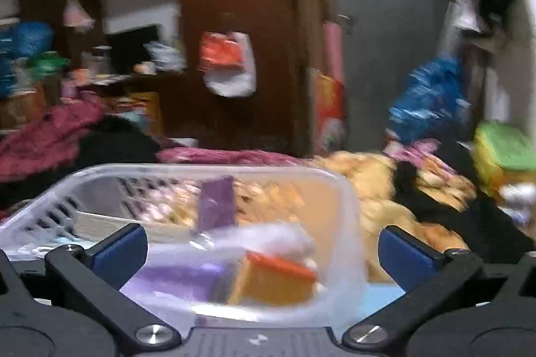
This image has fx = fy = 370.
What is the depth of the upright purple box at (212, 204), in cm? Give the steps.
Physical span ≈ 3.3 cm
Endpoints: (197, 204), (235, 204)
Span in the image = 235 − 197 = 38 px
Depth = focal length × physical span ÷ span in the image = 370 × 3.3 ÷ 38 = 32.1 cm
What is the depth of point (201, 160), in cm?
132.6
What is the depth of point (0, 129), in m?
2.754
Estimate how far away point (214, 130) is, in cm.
269.9
